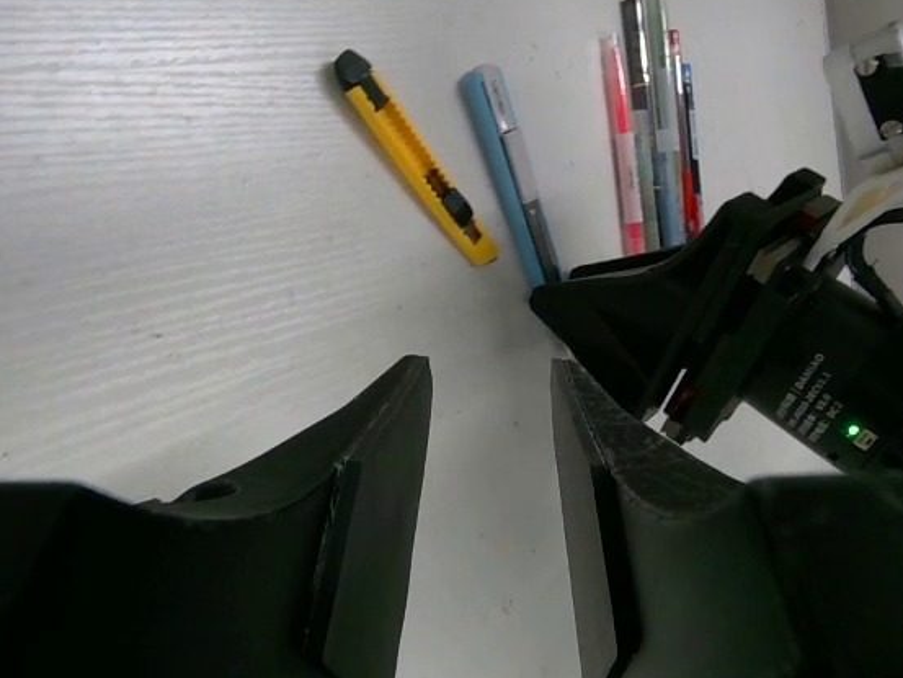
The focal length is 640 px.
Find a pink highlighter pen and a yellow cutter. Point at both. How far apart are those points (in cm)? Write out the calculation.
Pink highlighter pen: pixel (631, 213), depth: about 34.8 cm
Yellow cutter: pixel (363, 85), depth: about 23.0 cm
Difference in the image plane: about 12.2 cm
Depth difference = 34.8 - 23.0 = 11.8 cm
Straight-line distance = sqrt(difference in the image plane^2 + depth difference^2) = sqrt(12.2^2 + 11.8^2) = 17.0 cm
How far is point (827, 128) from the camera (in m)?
0.56
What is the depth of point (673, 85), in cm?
37.3
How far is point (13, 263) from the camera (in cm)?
16.8
